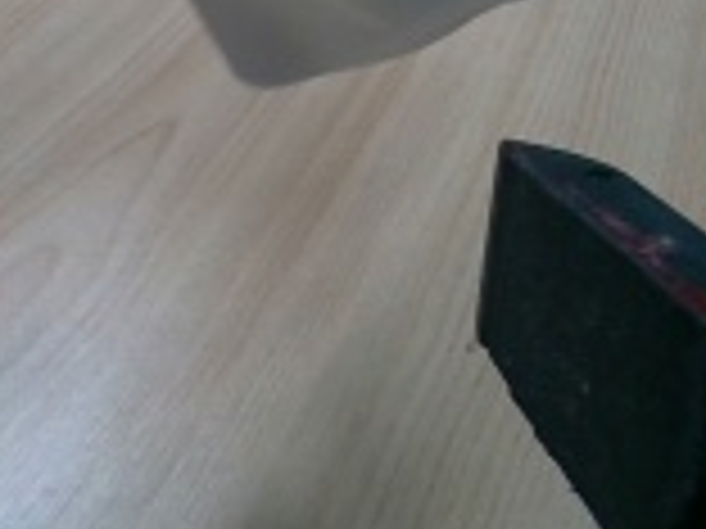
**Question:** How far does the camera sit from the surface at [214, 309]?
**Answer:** 0.182 meters

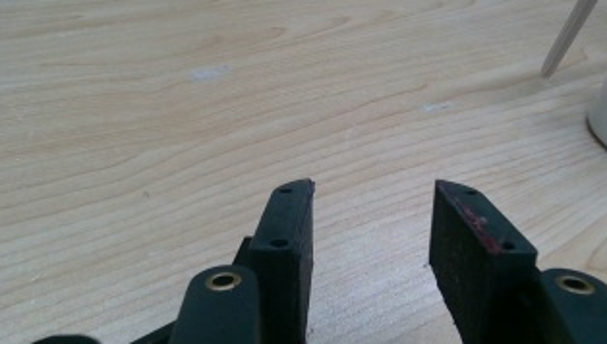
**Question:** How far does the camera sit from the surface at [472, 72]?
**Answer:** 0.251 meters

